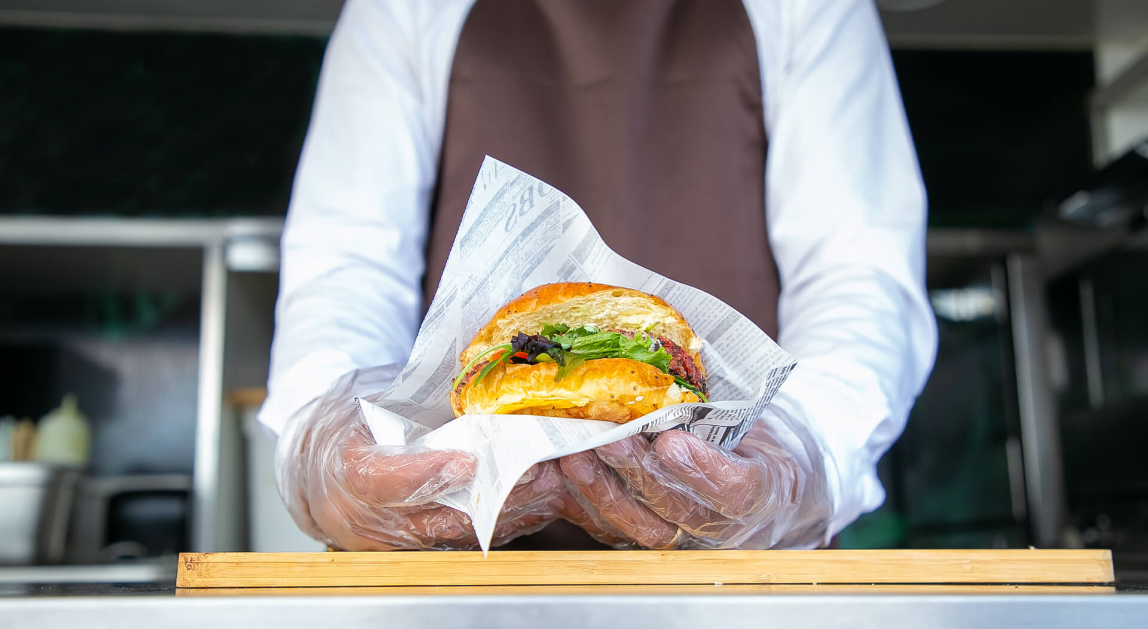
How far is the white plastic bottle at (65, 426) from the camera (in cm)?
258.4
